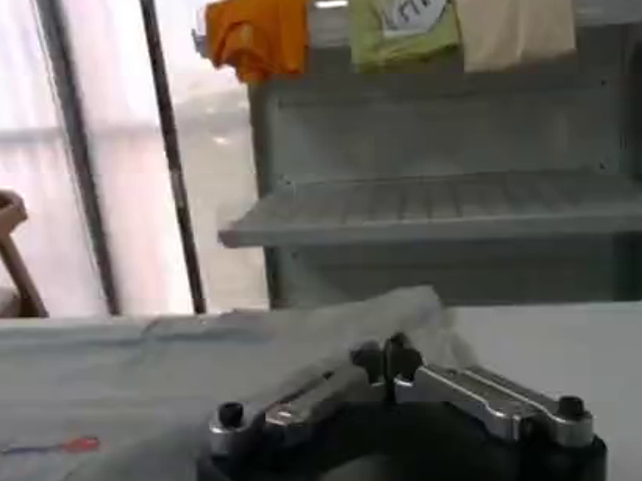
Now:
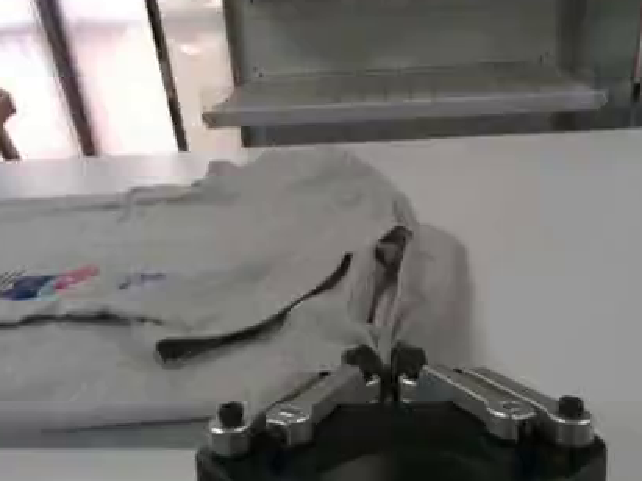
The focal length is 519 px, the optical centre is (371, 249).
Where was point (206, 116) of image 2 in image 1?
[224, 235]
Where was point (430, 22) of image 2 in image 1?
[476, 127]
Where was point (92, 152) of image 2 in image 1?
[107, 260]
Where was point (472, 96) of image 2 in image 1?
[534, 213]
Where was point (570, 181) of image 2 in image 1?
out of view
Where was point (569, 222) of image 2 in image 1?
out of view
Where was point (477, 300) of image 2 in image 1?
out of view
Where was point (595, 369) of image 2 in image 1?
out of view
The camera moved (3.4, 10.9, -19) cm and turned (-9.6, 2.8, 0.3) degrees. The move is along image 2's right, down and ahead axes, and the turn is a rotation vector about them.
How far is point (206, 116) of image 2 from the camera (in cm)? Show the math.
Match in image 1: (224, 235)
Lens distortion: small
With the camera's turn undone = (224, 235) rotated by (9.6, -2.8, -0.3) degrees = (193, 147)
Shift in y = 147 − 116 = 31 px
Pixels from centre = 147 − 249 = -102 px
Depth = (focal length × move down − pixels from centre × move ahead) ÷ shift = (519 × 10.9 − (-102) × (-19)) ÷ 31 = (5657.1 − 1938) ÷ 31 = 3719.1 ÷ 31 = 120.0 cm
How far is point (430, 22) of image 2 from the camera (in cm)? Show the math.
Match in image 1: (476, 127)
Lens distortion: small
With the camera's turn undone = (476, 127) rotated by (9.6, -2.8, -0.3) degrees = (454, 32)
Shift in x = 454 − 430 = 24 px
Pixels from centre = 454 − 371 = 83 px
Depth = (focal length × move right − pixels from centre × move ahead) ÷ shift = (519 × 3.4 − 83 × (-19)) ÷ 24 = (1764.6 − (-1577)) ÷ 24 = 3341.6 ÷ 24 = 139.2 cm
